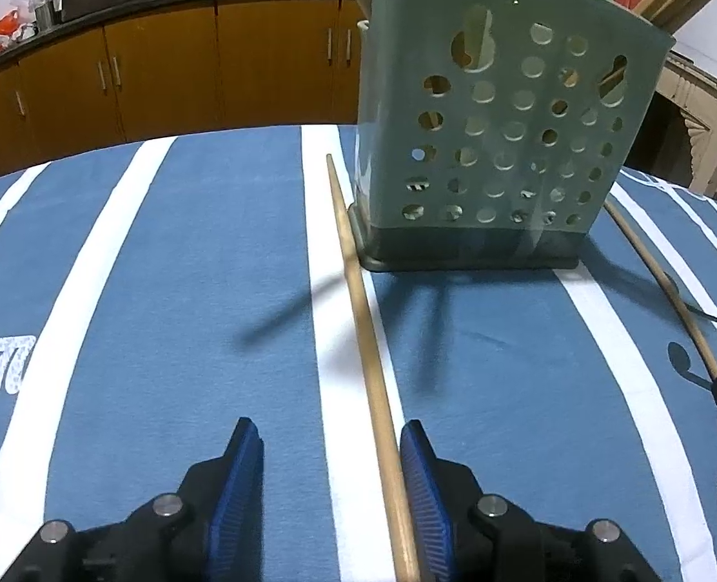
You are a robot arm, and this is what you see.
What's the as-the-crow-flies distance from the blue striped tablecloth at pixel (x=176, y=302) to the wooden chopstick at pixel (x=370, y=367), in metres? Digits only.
0.089
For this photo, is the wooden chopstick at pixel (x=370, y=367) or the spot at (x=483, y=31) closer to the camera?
spot at (x=483, y=31)
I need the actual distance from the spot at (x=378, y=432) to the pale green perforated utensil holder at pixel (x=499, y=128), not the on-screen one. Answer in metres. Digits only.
0.123
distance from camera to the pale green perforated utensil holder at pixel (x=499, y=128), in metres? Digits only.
0.140
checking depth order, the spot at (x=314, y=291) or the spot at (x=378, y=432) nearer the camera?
spot at (x=378, y=432)
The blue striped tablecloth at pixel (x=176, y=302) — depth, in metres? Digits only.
0.161
